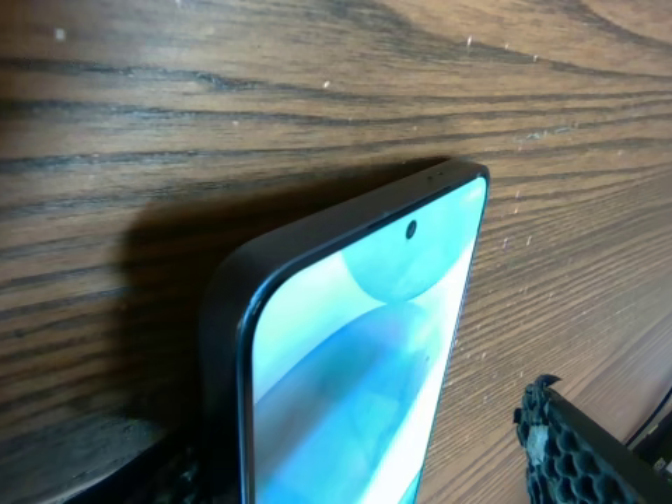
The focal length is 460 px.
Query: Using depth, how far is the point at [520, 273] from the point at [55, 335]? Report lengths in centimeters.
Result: 12.5 cm.
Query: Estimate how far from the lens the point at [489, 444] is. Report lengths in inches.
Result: 7.6 in.
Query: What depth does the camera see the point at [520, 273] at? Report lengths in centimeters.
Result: 14.3 cm.
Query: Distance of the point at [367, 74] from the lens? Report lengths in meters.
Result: 0.081 m.
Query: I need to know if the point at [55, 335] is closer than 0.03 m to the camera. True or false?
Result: False.
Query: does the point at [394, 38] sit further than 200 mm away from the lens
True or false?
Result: False.
